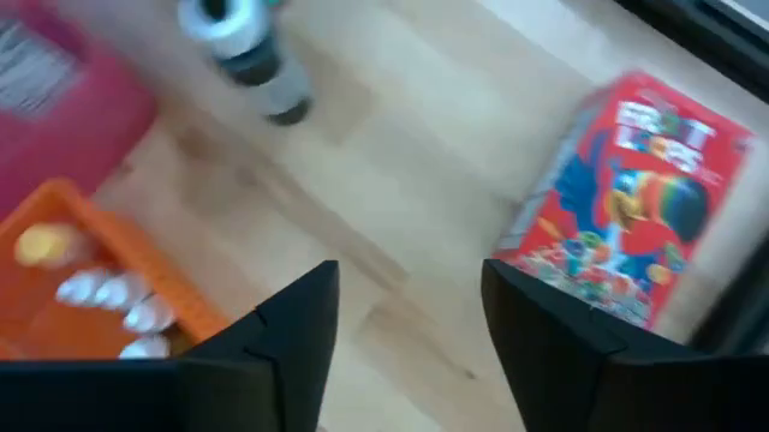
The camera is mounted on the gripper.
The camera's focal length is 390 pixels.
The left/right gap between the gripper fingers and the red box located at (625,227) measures 10.7 cm right.
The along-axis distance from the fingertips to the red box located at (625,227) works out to 7.8 cm.
